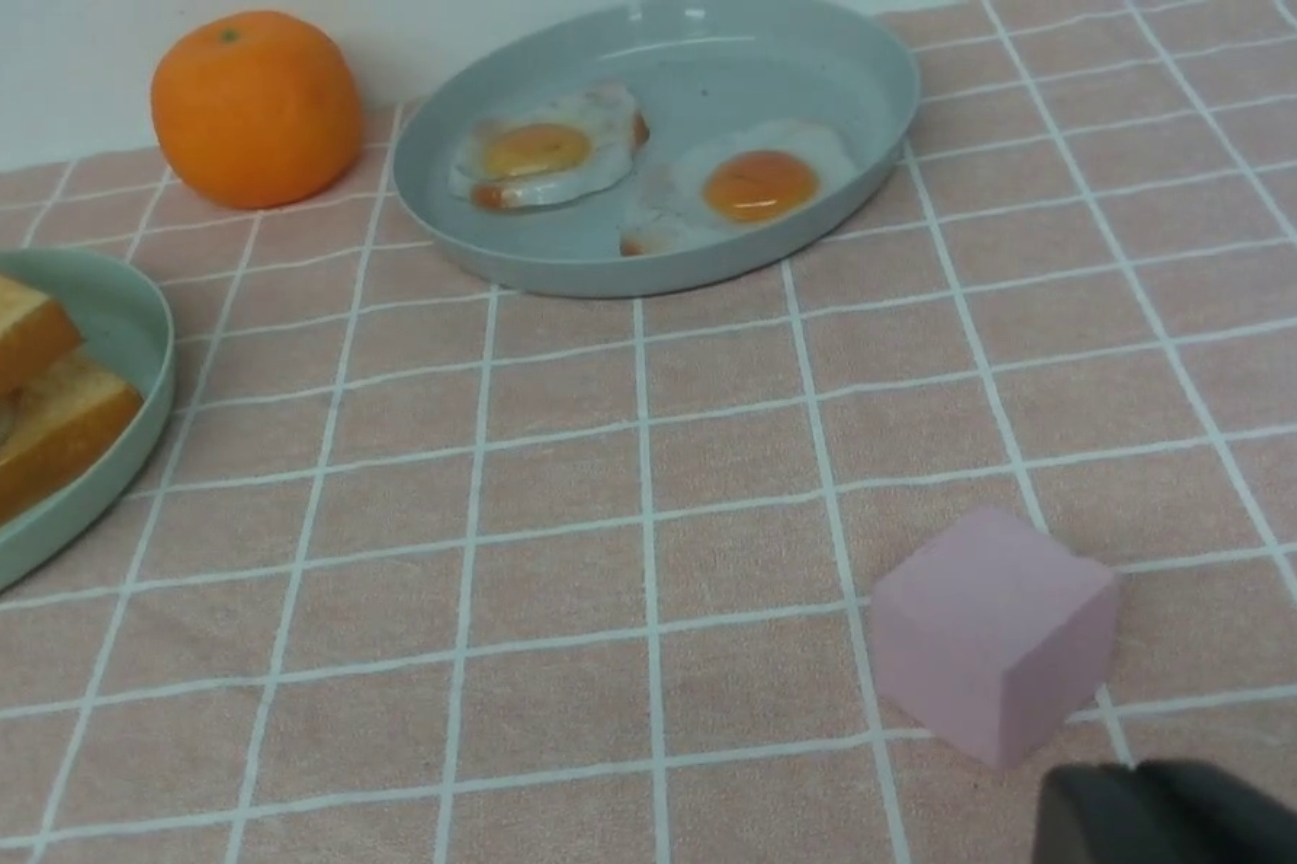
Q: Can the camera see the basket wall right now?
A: no
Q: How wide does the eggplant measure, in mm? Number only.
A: no eggplant in view
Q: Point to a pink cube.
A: x=994, y=623
